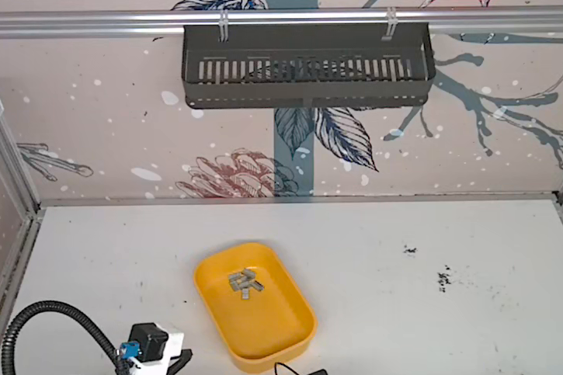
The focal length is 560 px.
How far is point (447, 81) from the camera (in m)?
1.066
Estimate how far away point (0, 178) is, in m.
1.184
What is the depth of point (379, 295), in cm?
108.0
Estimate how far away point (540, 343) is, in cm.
100.1
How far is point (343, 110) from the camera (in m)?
1.128
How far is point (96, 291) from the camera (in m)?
1.090
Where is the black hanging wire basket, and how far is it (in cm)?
(392, 64), 95.2 cm
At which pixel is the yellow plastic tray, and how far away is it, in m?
(265, 324), 1.035 m
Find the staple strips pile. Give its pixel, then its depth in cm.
(245, 279), 109.4 cm
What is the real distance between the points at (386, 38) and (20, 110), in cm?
69.7
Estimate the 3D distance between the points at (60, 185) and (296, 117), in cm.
54.4
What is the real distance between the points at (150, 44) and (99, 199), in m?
0.402
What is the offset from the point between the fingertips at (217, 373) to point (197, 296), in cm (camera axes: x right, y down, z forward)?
-6.9, -6.2, 35.4
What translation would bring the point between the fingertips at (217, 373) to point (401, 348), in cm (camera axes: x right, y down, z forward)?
29.6, 2.9, 33.5
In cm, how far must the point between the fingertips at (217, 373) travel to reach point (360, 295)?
47.2
